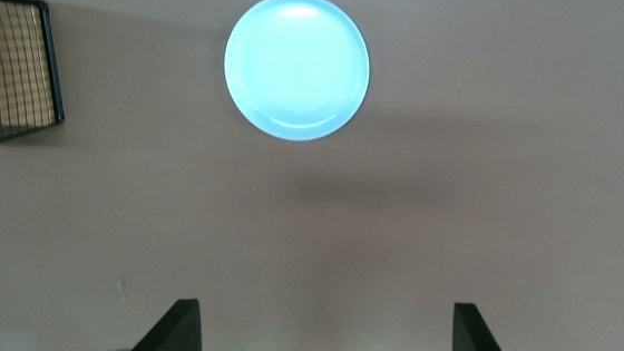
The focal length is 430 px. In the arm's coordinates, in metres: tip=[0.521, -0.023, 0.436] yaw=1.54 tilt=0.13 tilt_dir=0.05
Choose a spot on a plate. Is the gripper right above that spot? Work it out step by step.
Plate: pixel (295, 51)
Spot straight below the gripper: (344, 122)
Offset right in the image ≈ -0.062 m
Offset up in the image ≈ 0.092 m
Image right, in the arm's axes = (cos(yaw), sin(yaw)) = (cos(1.54), sin(1.54)) = (0.031, 1.000)
Image up, in the arm's axes = (-sin(yaw), cos(yaw)) = (-1.000, 0.031)
Move = offset right × image right + offset up × image up = -0.062 × (0.031, 1.000) + 0.092 × (-1.000, 0.031) = (-0.094, -0.059) m
Target = tip + move = (0.521, -0.023) + (-0.094, -0.059) = (0.427, -0.082) m
Length of the move = √((-0.094)² + (-0.059)²) = 0.111 m
Lined up (within 0.02 m)? 0.111 ≥ 0.02, so no
